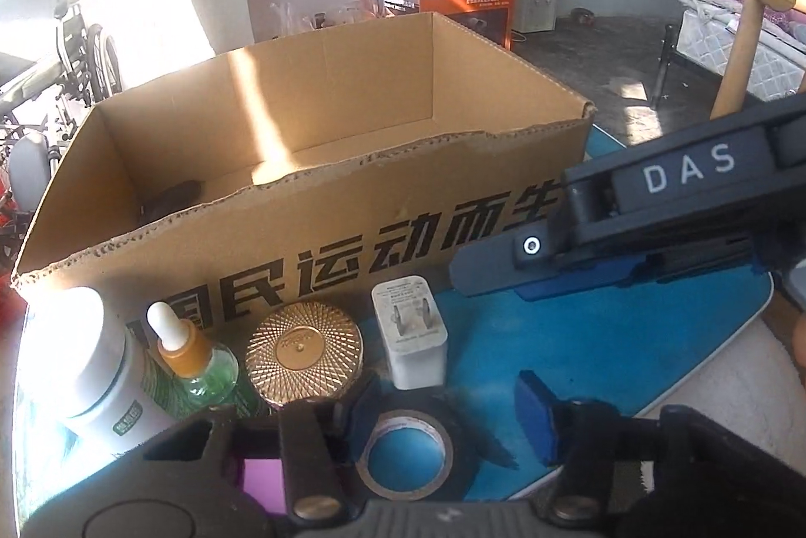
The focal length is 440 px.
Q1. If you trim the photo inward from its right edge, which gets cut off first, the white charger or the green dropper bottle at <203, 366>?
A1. the white charger

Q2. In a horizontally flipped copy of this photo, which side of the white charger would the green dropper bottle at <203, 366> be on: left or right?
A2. right

